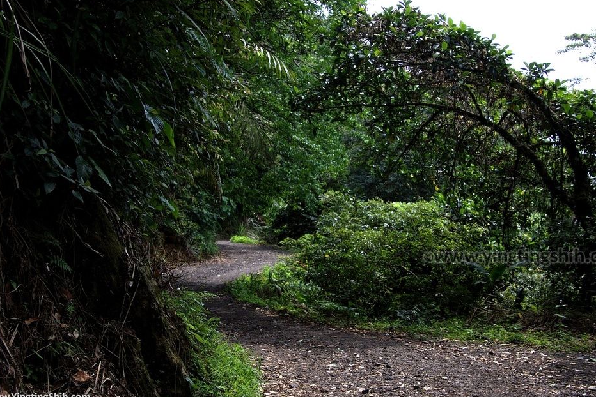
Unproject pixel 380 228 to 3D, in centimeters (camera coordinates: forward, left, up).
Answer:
(887, -162, -59)

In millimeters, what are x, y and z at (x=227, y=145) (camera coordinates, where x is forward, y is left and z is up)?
(9404, 1450, 1106)

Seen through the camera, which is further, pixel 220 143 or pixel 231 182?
pixel 231 182

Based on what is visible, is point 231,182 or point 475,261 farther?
point 231,182

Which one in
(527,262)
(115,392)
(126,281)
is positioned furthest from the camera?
(527,262)

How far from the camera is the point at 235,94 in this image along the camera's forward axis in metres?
6.26

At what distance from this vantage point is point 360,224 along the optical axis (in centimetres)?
932

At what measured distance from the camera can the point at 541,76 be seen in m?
6.04

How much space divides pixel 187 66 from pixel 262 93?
7.46 m

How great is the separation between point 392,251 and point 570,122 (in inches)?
138

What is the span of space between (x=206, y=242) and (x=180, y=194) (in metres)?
11.3

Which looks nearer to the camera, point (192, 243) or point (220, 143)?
point (220, 143)

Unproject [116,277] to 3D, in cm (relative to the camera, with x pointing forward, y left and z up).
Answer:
(275, 110, -48)

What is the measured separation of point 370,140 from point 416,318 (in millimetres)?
3260

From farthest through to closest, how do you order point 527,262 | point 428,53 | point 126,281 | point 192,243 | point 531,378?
point 192,243, point 527,262, point 428,53, point 531,378, point 126,281

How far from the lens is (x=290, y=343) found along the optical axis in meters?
6.33

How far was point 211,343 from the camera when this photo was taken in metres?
3.96

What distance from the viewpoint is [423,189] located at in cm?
1969

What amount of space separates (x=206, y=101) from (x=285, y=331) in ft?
14.5

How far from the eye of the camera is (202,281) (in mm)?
11746

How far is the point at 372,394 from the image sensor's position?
4.19 m

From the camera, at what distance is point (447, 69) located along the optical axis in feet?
20.0

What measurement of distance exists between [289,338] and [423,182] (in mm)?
3966
